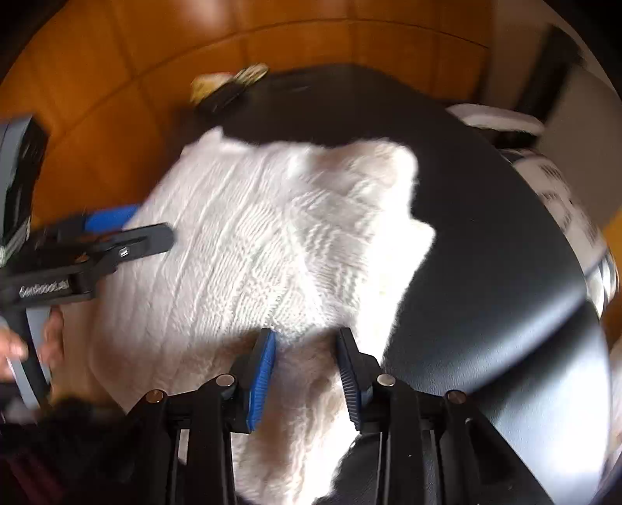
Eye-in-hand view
The spot at (442, 183) is at a depth of 22.1 cm.
Along the camera's viewing axis, the spot at (376, 409) is 6.5 cm out.
The straight-line distance between the spot at (456, 299) and the spot at (249, 318) is 15.2 cm.
Relative to the camera, the spot at (295, 239) sits at a depth of 13.4 cm.
In this image, the depth of the spot at (505, 261) is roughly 16.6 cm.
Taking depth into account, the spot at (295, 239) and the spot at (505, 261) are 19.5 cm apart.
